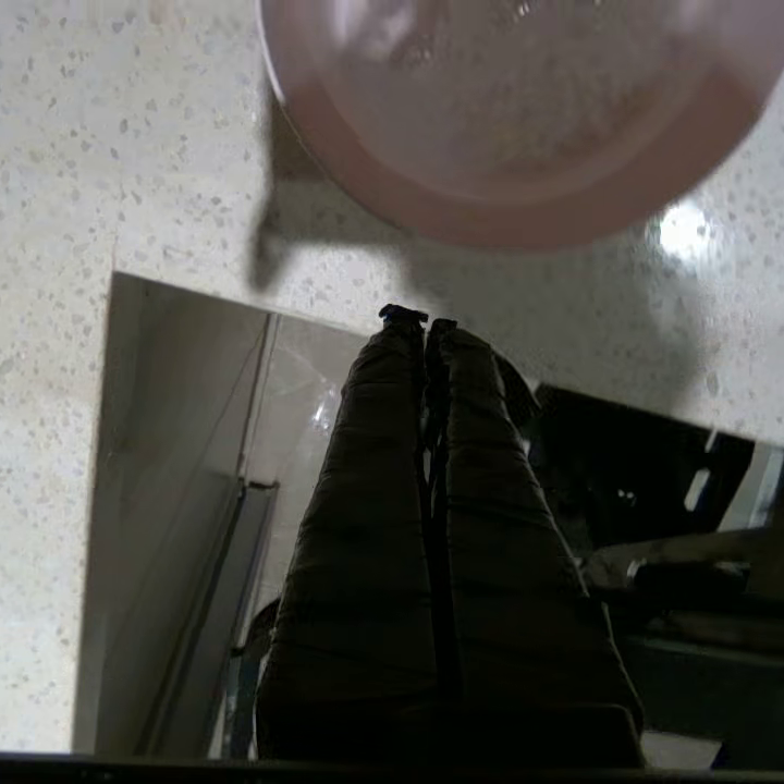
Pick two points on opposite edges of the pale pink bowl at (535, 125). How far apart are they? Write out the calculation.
True span ~ 10.7 cm
Opposite edges: (290, 125), (755, 125)
Span in the image = 755 - 290 = 465 px
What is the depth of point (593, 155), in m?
0.20
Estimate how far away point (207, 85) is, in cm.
20.7
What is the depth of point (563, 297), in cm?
23.2
